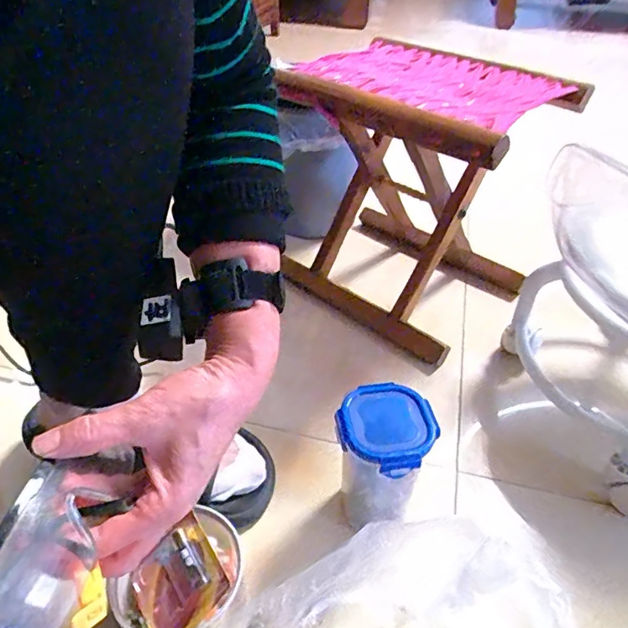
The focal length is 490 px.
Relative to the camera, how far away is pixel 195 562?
15.15 inches

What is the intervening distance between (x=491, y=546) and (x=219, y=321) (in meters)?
0.219

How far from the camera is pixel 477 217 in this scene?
1.006 m

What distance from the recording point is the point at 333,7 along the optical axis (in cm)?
250.0

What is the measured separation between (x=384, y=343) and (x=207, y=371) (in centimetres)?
45.4

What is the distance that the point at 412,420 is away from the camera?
0.419 m

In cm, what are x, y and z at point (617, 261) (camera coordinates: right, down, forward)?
(30.9, -5.3, 50.2)

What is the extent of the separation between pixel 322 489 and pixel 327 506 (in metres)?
0.020

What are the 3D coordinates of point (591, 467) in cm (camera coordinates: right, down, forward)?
(29.3, 16.2, 52.0)

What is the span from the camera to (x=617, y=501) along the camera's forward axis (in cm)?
49.9

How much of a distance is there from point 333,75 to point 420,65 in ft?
0.404

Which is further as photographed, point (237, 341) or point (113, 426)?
point (237, 341)

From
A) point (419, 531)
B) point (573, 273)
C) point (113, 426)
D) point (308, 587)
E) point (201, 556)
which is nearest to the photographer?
point (113, 426)

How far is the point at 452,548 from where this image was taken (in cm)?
33.1

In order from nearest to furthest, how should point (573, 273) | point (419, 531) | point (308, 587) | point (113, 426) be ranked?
point (113, 426), point (308, 587), point (419, 531), point (573, 273)

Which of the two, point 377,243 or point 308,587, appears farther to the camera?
point 377,243

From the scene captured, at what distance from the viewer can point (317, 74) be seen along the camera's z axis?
0.621 m

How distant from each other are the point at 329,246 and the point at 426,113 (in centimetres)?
30.6

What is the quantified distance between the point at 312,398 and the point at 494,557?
1.784 ft

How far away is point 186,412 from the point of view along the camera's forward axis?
0.284 m

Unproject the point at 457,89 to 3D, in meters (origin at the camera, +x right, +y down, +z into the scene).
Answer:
(0.168, -0.264, 0.580)

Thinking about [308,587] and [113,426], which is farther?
[308,587]

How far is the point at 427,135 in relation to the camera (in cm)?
50.3
